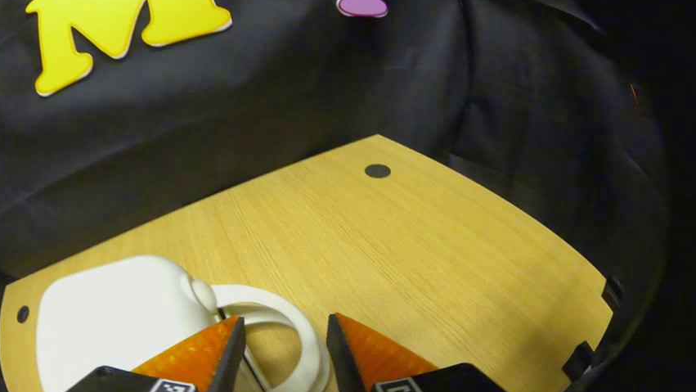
Question: Depth estimate for the surface at (99, 200), please. I need it in centimeters.
Answer: 29.0

Question: Measure the straight-line distance from the surface at (373, 382) to the surface at (254, 187). I need it in centimeters.
Answer: 45.8

Question: Relative to the surface at (373, 382), how far back does the surface at (437, 196) sit (centimeters)?
Answer: 38.9

Question: Need the camera-distance difference: the surface at (327, 33) minus the surface at (136, 118). I need it in centimeters.
Answer: 13.1

Question: How far is the surface at (444, 186) from where the picture was taken (centimeters)?
Answer: 48.9

Question: Distance, the surface at (444, 186) to the surface at (136, 118) (centimeters)?
Answer: 56.0

Question: How far is the surface at (99, 200) away from the surface at (327, 33) (centimeters)?
Answer: 55.4

